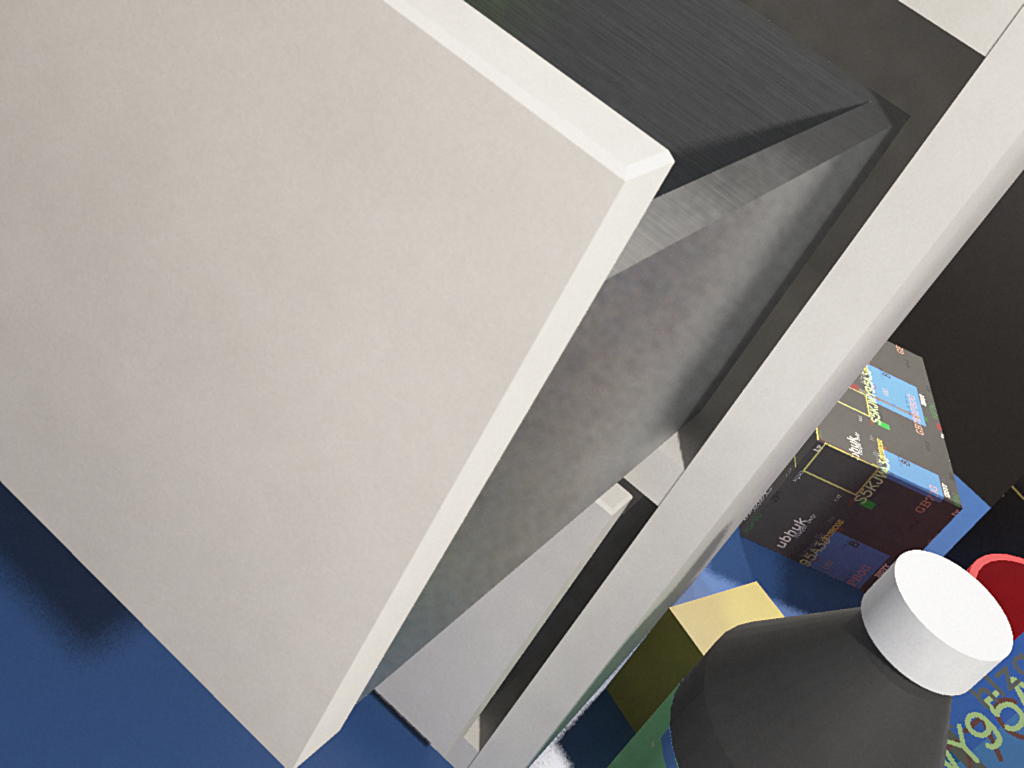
Along the optical axis, what's the offset from the spot at pixel [361, 372] to the box at [864, 479] in m?
0.361
Please report the distance between the lens and the spot at pixel [876, 749]. (Unit: m)
0.256
Say how far the box at [864, 479] is from the spot at pixel [236, 425]. (Unit: m)
0.397
I want to know how far the spot at pixel [535, 624] is from the camera. (Unit: m)
0.321
How far into the scene is the spot at pixel [58, 209], counting from the camera in m?
0.168
